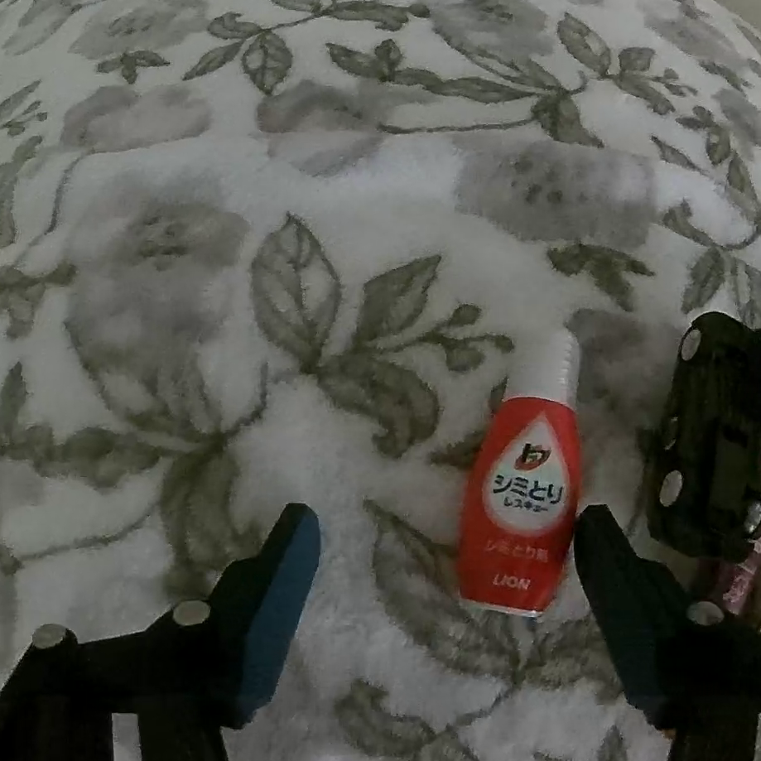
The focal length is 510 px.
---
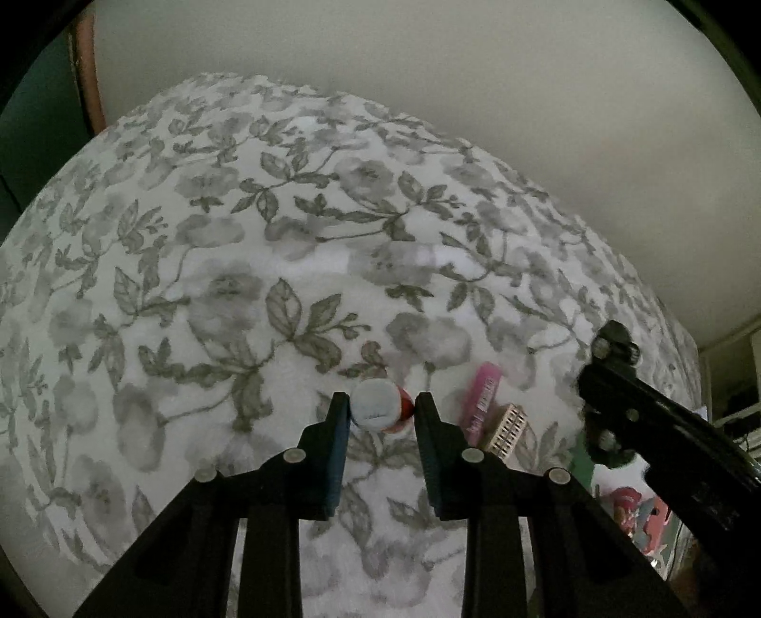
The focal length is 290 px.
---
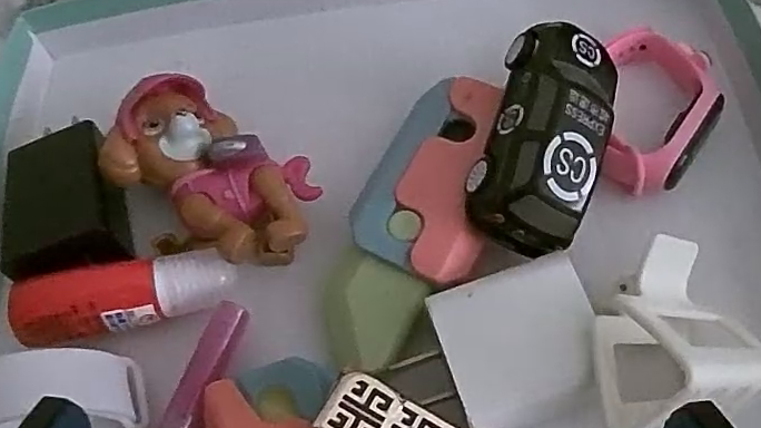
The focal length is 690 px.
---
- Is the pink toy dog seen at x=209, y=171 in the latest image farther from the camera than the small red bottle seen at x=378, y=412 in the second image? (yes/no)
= Yes.
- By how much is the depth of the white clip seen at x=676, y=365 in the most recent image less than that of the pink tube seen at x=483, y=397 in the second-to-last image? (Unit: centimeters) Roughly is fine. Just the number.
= 5
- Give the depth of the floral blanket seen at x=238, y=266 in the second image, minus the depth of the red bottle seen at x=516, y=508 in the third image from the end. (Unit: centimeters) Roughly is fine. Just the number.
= 9
